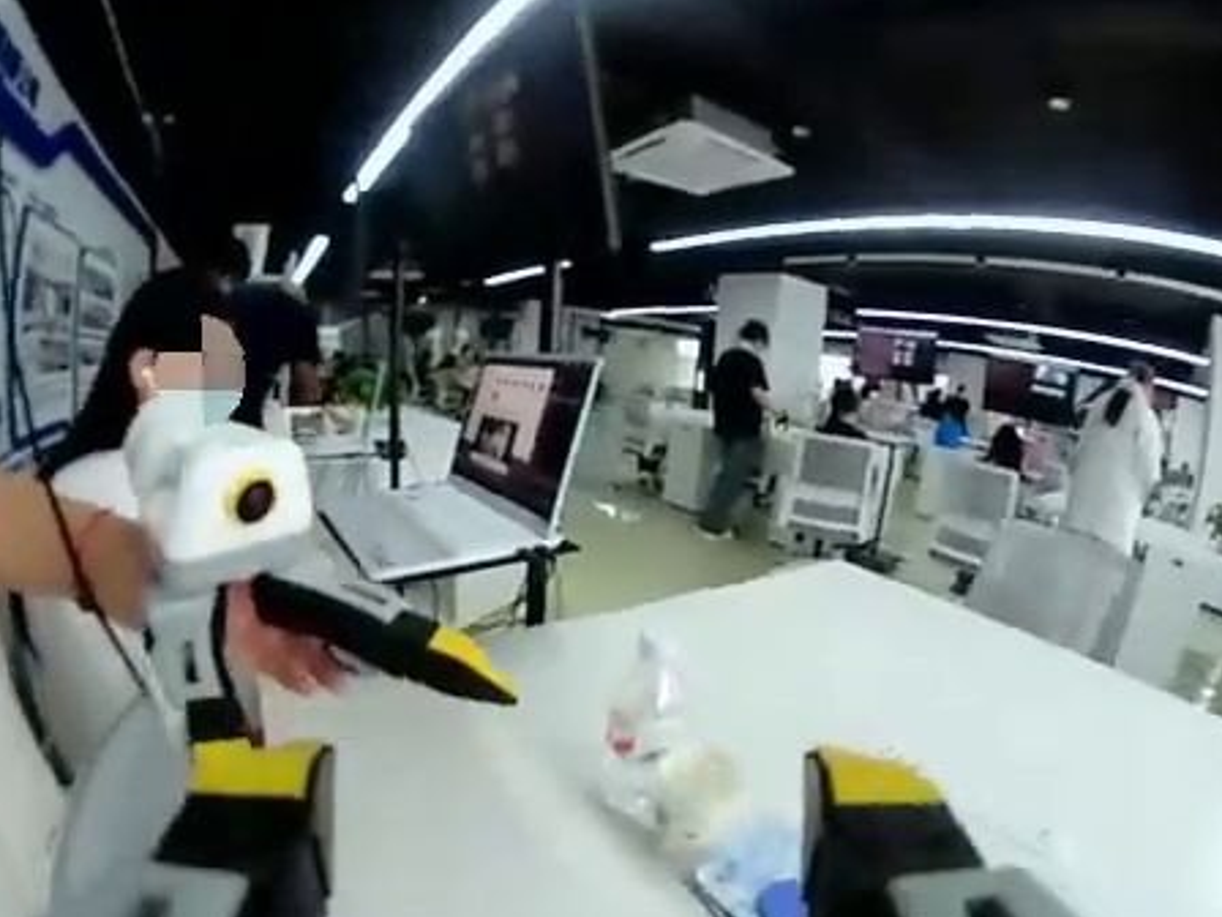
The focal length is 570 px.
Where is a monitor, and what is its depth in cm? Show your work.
Location: (519, 440)
Opposite edges: (501, 498), (543, 359)
Apparent span = sqrt((543 - 501)**2 + (498 - 359)**2) = 145 px
Actual span ~ 21.6 cm
Distance = focal length * actual span / apparent span = 570 * 21.6 / 145 = 84.9 cm
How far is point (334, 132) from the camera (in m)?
2.988
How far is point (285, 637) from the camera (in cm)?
26.6
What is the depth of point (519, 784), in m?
0.501
